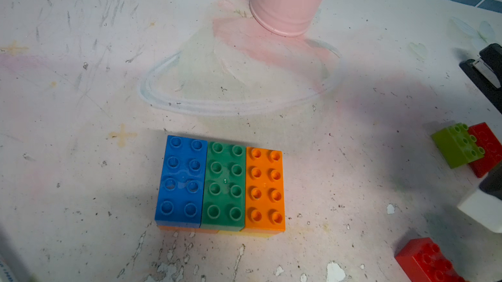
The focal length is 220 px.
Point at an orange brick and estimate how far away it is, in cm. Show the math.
Position in the image: (264, 218)
Endpoints: (262, 233), (268, 149)
Span in the image = sqrt((268 - 262)^2 + (233 - 149)^2) = 84 px
Actual span ≈ 6.5 cm
Distance = focal length * actual span / span in the image = 220 * 6.5 / 84 = 17.0 cm
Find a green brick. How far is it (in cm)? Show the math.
Position in the image: (226, 158)
Endpoints: (222, 230), (229, 144)
Span in the image = sqrt((229 - 222)^2 + (230 - 144)^2) = 86 px
Actual span ≈ 6.5 cm
Distance = focal length * actual span / span in the image = 220 * 6.5 / 86 = 16.6 cm
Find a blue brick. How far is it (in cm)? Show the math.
Position in the image: (183, 176)
Endpoints: (177, 226), (186, 137)
Span in the image = sqrt((186 - 177)^2 + (226 - 137)^2) = 89 px
Actual span ≈ 6.5 cm
Distance = focal length * actual span / span in the image = 220 * 6.5 / 89 = 16.1 cm
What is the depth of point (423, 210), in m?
0.243
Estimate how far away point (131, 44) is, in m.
0.244
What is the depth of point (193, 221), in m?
0.154
